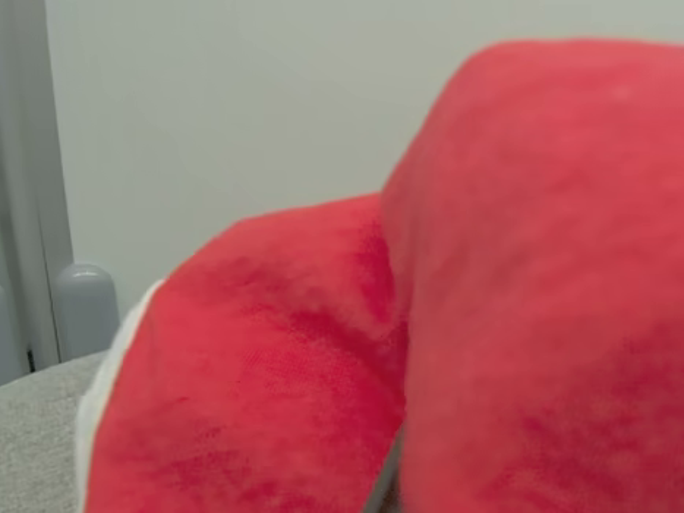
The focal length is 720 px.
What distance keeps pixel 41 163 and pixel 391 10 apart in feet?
0.836

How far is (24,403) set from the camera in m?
0.228

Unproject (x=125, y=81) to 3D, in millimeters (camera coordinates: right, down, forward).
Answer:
(-132, -107, 490)

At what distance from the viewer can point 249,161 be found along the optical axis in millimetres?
545

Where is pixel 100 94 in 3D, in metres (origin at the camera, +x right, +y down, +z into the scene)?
(-0.146, -0.098, 0.488)

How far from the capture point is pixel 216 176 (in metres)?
0.541

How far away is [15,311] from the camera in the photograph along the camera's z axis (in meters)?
0.519

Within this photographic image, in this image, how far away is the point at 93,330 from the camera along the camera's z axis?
54.0 centimetres

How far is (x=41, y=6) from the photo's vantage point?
45.7 centimetres

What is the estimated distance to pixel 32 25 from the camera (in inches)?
18.12

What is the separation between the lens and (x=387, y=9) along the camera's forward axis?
0.533 m

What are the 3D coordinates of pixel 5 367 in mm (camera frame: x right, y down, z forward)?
(-230, 78, 526)

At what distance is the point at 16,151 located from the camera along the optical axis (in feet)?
1.596
